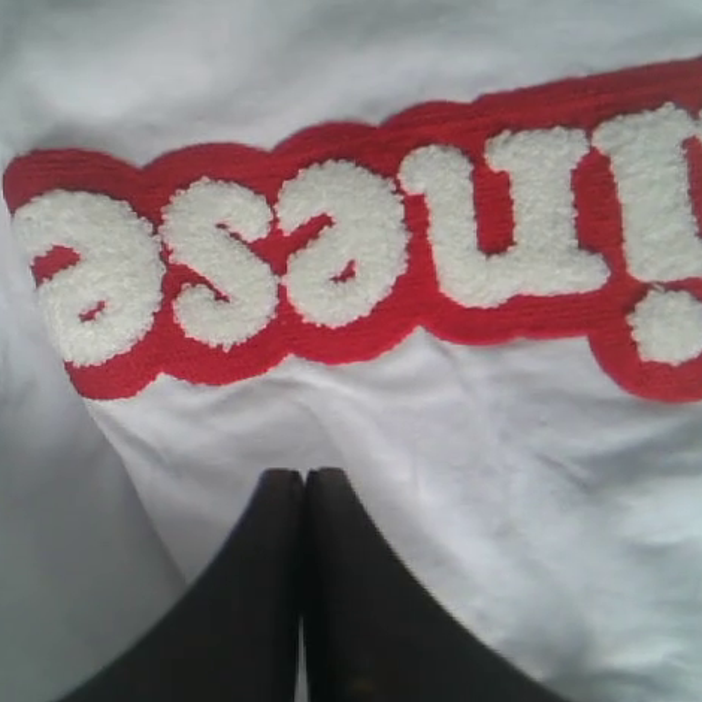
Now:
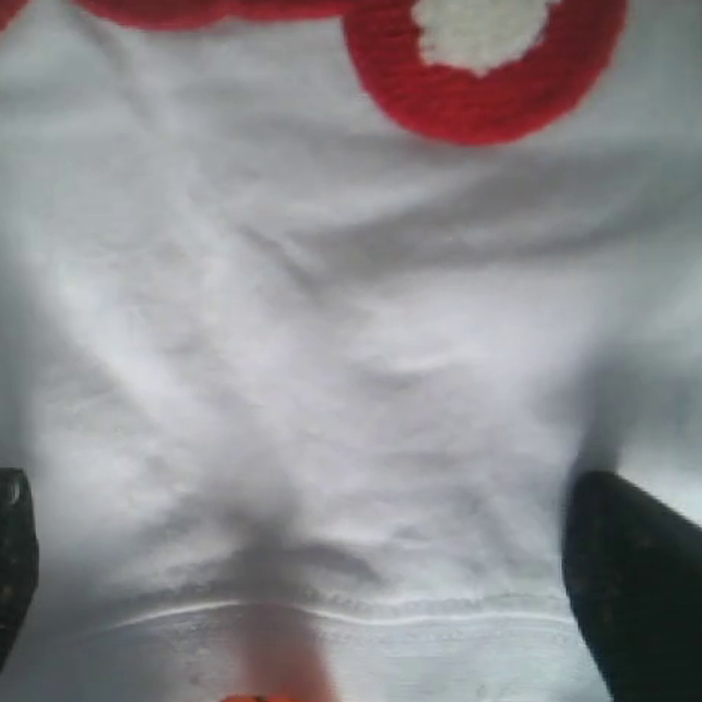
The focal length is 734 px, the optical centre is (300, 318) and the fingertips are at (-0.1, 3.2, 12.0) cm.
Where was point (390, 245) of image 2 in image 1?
[636, 463]
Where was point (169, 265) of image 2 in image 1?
[488, 479]
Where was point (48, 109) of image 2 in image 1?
[414, 391]
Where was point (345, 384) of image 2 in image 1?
[618, 553]
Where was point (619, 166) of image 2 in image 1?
out of view
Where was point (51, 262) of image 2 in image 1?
[414, 478]
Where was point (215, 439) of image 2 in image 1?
[525, 596]
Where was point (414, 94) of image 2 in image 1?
[636, 376]
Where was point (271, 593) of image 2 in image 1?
out of view
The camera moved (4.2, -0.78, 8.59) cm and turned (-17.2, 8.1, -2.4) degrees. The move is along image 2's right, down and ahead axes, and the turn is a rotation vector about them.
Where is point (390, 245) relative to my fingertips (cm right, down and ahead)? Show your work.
In image 1: (636, 463)
Lens distortion: small
With the camera's turn undone = (636, 463) rotated by (17.2, -8.1, 2.4) degrees = (511, 249)
Parallax in x = 511 - 390 = 121 px
Pixels from centre = 511 - 300 = 211 px
Depth = (focal length * move right - pixels from centre * move ahead) / parallax = (734 * 4.2 - 211 * 8.59) / 121 = (3082.8 - 1812.49) / 121 = 1270.31 / 121 = 10.5 cm
Right of the camera = (x - centre x) * depth / focal length = (390 - 300) * 10.5 / 734 = 1.3 cm
Down from the camera = (y - centre y) * depth / focal length = (245 - 318) * 10.5 / 734 = -1.0 cm
From the fingertips = (right, down, depth) - fingertips = (1.3, -1.0, 10.5) - (-0.1, 3.2, 12.0) = (1.4, -4.2, -1.5) cm
Between the fingers? no
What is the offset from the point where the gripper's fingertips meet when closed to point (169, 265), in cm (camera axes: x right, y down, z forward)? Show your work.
In image 1: (488, 479)
Lens distortion: small
With the camera's turn undone = (488, 479) rotated by (17.2, -8.1, 2.4) degrees = (375, 260)
Parallax in x = 375 - 169 = 206 px
Pixels from centre = 375 - 300 = 75 px
Depth = (focal length * move right - pixels from centre * move ahead) / parallax = (734 * 4.2 - 75 * 8.59) / 206 = (3082.8 - 644.25) / 206 = 2438.55 / 206 = 11.8 cm
Right of the camera = (x - centre x) * depth / focal length = (169 - 300) * 11.8 / 734 = -2.1 cm
Down from the camera = (y - centre y) * depth / focal length = (265 - 318) * 11.8 / 734 = -0.9 cm
From the fingertips = (right, down, depth) - fingertips = (-2.1, -0.9, 11.8) - (-0.1, 3.2, 12.0) = (-2.0, -4.1, -0.2) cm
Between the fingers? no
